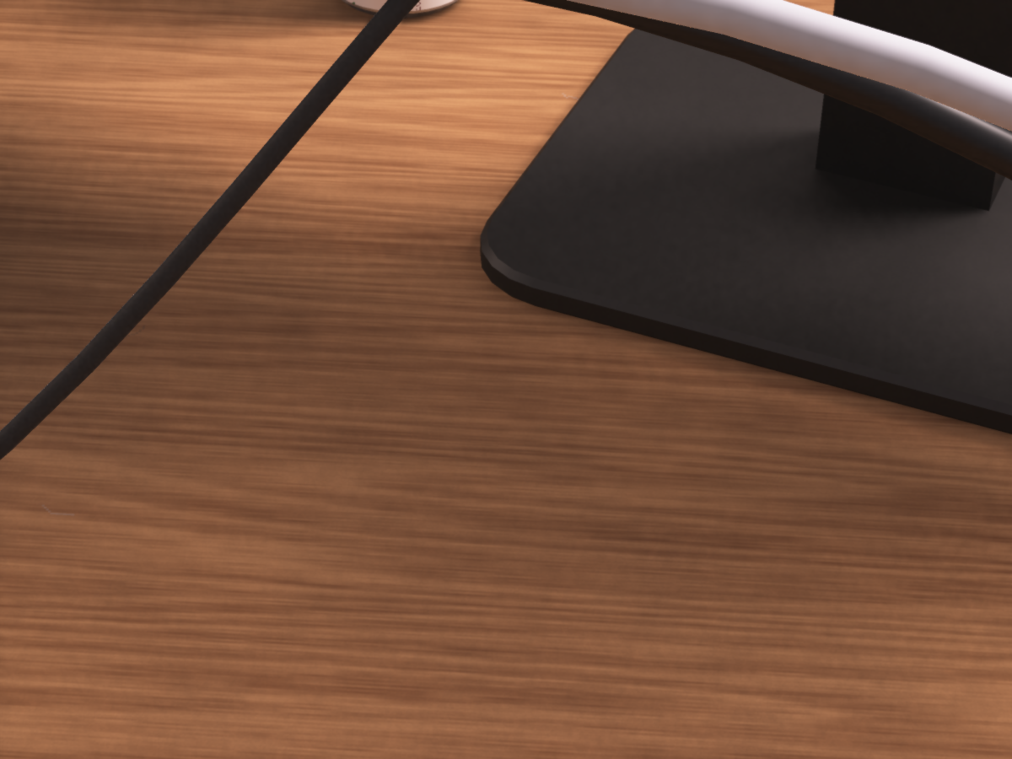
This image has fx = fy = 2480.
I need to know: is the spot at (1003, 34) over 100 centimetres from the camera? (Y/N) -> N
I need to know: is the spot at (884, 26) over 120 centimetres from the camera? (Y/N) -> N
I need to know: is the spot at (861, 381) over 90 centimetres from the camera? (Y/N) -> N
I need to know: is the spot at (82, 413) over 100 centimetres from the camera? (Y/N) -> N
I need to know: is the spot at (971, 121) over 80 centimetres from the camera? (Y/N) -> N
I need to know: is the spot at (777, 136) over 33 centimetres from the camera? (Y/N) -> Y
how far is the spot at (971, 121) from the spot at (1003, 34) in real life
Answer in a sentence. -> The spot at (971, 121) lies at a distance from the spot at (1003, 34) of about 30.5 centimetres.
